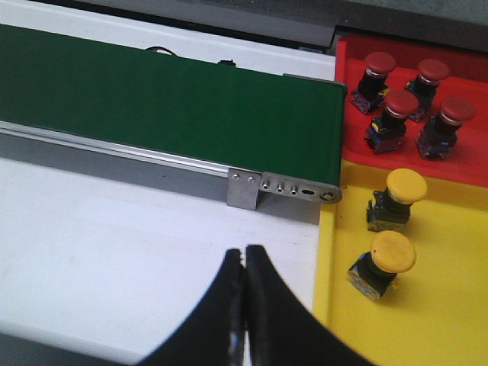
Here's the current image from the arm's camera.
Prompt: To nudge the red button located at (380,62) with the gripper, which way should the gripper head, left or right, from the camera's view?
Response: right

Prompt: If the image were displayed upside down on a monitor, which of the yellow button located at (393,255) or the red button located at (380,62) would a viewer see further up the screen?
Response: the yellow button

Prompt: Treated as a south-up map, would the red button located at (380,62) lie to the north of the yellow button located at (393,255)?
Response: no

